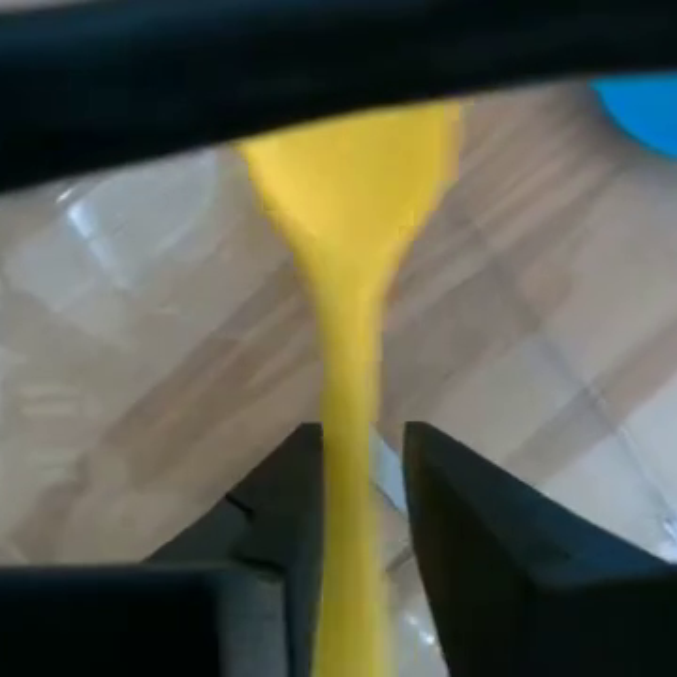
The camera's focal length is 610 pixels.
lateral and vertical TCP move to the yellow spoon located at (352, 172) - left by 0.002 metres, up by 0.046 metres
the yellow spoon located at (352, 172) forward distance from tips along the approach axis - 0.038 metres
